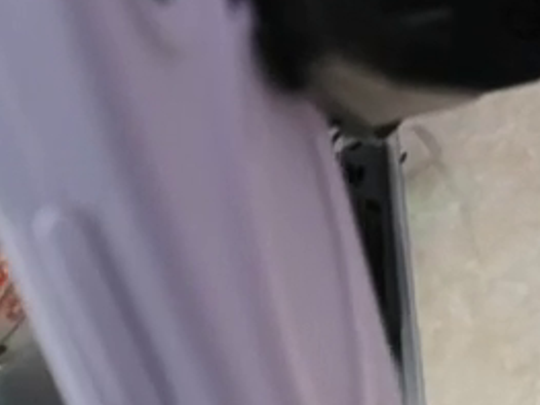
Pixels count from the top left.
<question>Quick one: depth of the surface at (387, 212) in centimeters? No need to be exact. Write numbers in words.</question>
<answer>sixty-three centimetres</answer>
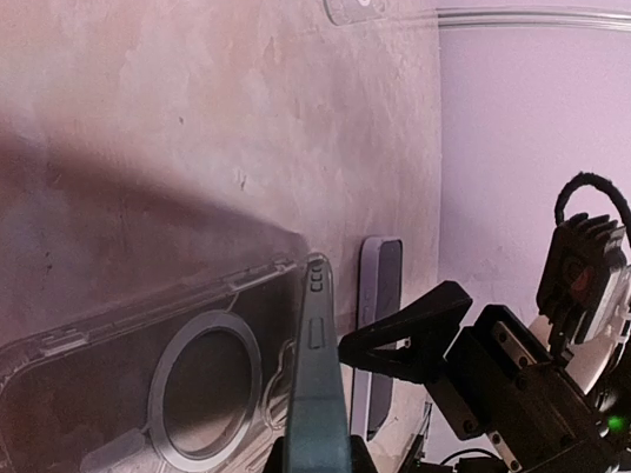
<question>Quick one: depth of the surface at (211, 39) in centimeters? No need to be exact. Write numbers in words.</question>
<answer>twelve centimetres</answer>
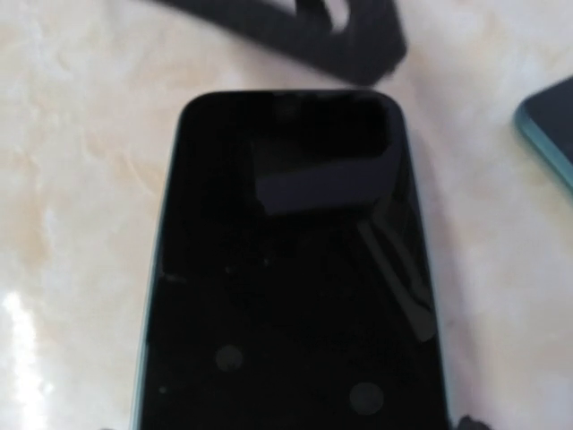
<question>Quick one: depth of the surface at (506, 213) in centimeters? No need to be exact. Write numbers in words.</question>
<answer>sixteen centimetres</answer>
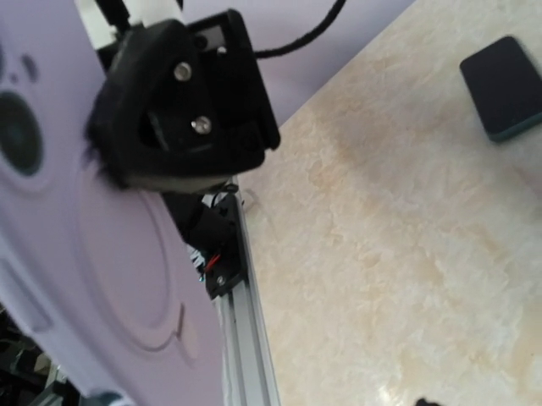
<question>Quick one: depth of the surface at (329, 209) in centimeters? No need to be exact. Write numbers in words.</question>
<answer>fifty centimetres</answer>
